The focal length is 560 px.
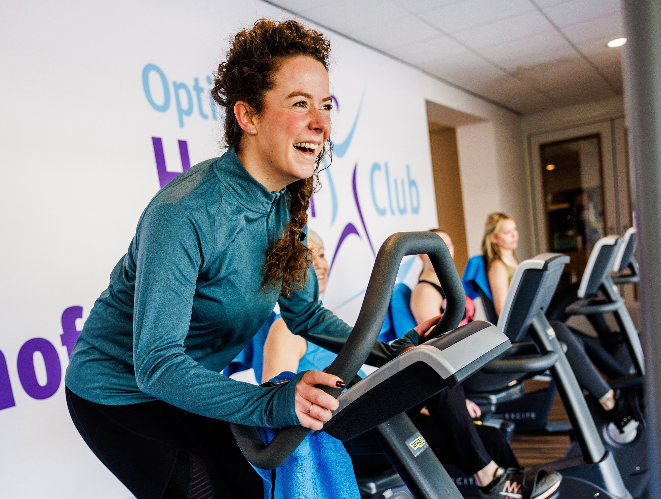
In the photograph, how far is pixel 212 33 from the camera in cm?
311

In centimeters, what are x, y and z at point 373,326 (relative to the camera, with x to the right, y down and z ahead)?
(6, 11, 81)

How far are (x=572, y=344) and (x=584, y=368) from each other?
13 centimetres

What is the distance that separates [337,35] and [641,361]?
2.99m

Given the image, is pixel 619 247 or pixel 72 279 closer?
pixel 72 279

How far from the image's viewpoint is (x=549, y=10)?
4.07m

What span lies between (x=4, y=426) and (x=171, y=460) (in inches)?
50.7

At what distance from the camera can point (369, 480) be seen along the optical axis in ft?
6.70

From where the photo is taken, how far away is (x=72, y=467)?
228 cm

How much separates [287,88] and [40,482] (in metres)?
1.90

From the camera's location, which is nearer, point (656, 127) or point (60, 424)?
point (656, 127)

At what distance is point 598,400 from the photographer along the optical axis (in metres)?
2.81

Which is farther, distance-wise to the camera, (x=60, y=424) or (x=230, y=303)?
(x=60, y=424)

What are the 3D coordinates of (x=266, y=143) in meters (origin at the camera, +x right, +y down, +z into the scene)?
(-0.13, -0.22, 1.16)

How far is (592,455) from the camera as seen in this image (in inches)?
84.6

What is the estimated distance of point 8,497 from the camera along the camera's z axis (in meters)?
2.05

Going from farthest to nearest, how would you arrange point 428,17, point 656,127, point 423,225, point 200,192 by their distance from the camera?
point 423,225
point 428,17
point 200,192
point 656,127

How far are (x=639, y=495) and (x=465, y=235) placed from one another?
200 inches

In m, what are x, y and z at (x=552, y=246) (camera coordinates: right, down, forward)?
(3.09, -0.04, 7.81)

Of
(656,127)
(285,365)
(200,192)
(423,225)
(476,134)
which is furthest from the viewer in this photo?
(476,134)

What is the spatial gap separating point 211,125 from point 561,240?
6080mm

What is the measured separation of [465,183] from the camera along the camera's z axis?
688 cm

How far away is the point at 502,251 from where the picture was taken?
399 centimetres
